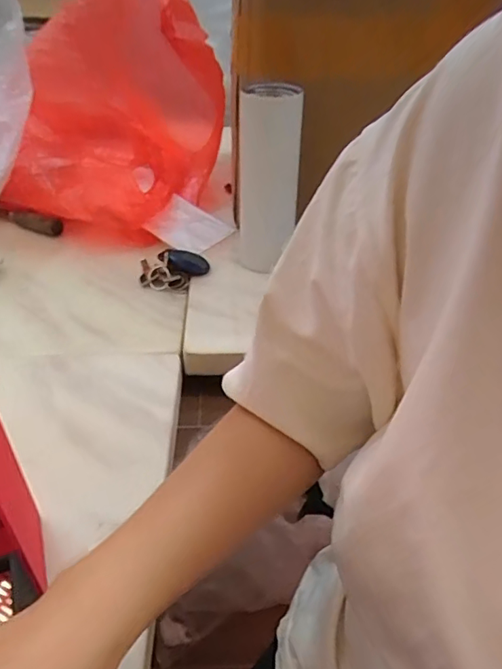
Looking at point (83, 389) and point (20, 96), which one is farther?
point (20, 96)

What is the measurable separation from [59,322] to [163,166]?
0.327 meters

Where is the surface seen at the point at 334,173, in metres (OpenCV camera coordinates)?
(0.043, -0.083, 0.270)

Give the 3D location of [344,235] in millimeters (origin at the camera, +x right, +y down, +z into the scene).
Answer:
(46, -48, 256)

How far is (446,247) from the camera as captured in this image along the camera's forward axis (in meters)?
0.213

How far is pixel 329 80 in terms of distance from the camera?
58.3 cm

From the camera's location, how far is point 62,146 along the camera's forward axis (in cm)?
83.2

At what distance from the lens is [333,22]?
0.572 m

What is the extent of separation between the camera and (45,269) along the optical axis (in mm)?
672

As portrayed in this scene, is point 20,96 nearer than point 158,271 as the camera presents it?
No

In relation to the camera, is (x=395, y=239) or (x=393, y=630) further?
(x=393, y=630)

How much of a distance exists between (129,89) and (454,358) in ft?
3.091

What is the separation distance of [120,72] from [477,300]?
3.010 ft

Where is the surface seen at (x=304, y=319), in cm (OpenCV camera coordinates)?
(3.0, -0.8, 28.6)

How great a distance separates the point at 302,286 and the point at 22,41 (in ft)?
2.110

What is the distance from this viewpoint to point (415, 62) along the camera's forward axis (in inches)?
22.88

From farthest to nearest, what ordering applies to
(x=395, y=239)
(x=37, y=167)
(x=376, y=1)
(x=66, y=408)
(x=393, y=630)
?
1. (x=37, y=167)
2. (x=376, y=1)
3. (x=66, y=408)
4. (x=393, y=630)
5. (x=395, y=239)

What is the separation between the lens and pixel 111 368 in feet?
1.727

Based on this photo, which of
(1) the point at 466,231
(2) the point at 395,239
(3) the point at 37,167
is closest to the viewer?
(1) the point at 466,231

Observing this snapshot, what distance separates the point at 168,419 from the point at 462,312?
32.2 cm

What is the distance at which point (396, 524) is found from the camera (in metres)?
0.244

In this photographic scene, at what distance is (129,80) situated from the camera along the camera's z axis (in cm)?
95.2

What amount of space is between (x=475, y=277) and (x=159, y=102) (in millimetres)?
987
